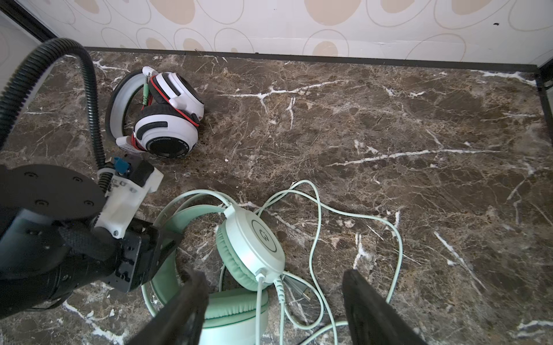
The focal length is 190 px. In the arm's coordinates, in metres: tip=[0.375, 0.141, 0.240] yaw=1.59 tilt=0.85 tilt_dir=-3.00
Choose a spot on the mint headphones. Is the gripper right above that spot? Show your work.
Mint headphones: at (248, 246)
Spot straight below the gripper: (294, 259)
Error right in the picture: about -0.047 m
Error up in the picture: about 0.017 m
Picture right, in the arm's axes = (cos(yaw), sin(yaw)) = (cos(1.59), sin(1.59)) = (-0.019, 1.000)
Picture up, in the arm's axes = (-sin(yaw), cos(yaw)) = (-1.000, -0.019)
Move = error right * picture right + error up * picture up = -0.047 * (-0.019, 1.000) + 0.017 * (-1.000, -0.019) = (-0.016, -0.047) m
New position = tip + move = (0.375, 0.141) + (-0.016, -0.047) = (0.359, 0.094) m
Distance to move = sqrt((-0.016)^2 + (-0.047)^2) = 0.050 m
Lined up (within 0.02 m)? 0.050 >= 0.02, so no
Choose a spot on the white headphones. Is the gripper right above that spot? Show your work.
White headphones: at (164, 135)
Spot straight below the gripper: (294, 259)
Error right in the picture: about -0.197 m
Error up in the picture: about 0.175 m
Picture right, in the arm's axes = (cos(yaw), sin(yaw)) = (cos(1.59), sin(1.59)) = (-0.019, 1.000)
Picture up, in the arm's axes = (-sin(yaw), cos(yaw)) = (-1.000, -0.019)
Move = error right * picture right + error up * picture up = -0.197 * (-0.019, 1.000) + 0.175 * (-1.000, -0.019) = (-0.171, -0.200) m
New position = tip + move = (0.375, 0.141) + (-0.171, -0.200) = (0.204, -0.059) m
Distance to move = sqrt((-0.171)^2 + (-0.200)^2) = 0.263 m
Lined up (within 0.02 m)? 0.263 >= 0.02, so no
